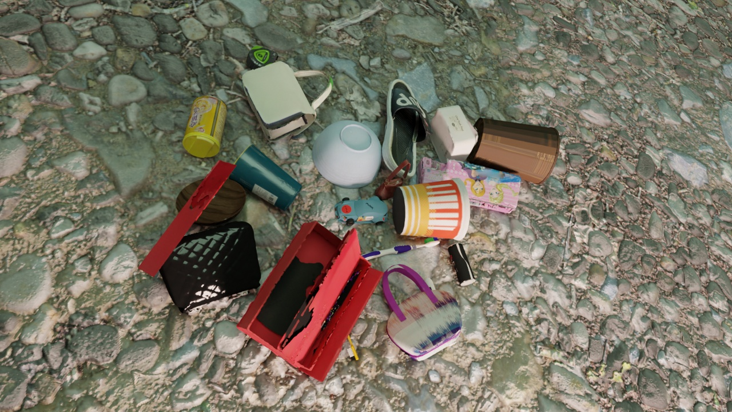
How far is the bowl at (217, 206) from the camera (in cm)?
92.7
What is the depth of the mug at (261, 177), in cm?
97.7
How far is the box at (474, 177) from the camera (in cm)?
113.0
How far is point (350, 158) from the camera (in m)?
1.033
